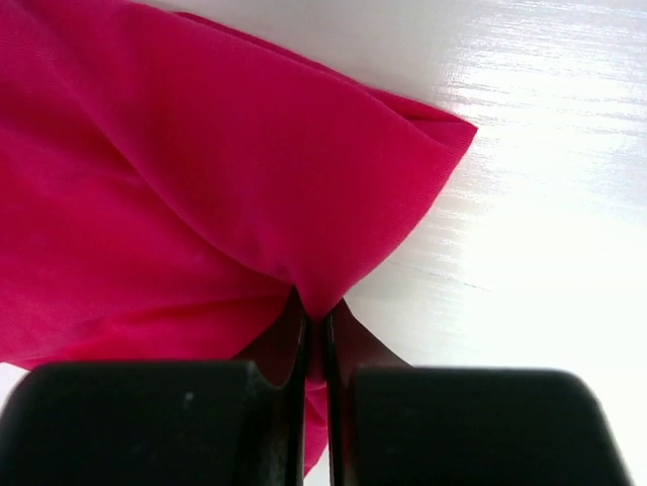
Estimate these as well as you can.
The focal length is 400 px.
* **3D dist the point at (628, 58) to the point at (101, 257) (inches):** 7.3
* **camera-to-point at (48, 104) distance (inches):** 5.2
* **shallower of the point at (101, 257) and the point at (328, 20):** point at (328, 20)
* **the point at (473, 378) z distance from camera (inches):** 1.3
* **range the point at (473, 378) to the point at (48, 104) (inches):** 6.2
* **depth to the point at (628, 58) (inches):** 4.2
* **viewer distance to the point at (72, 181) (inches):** 5.6
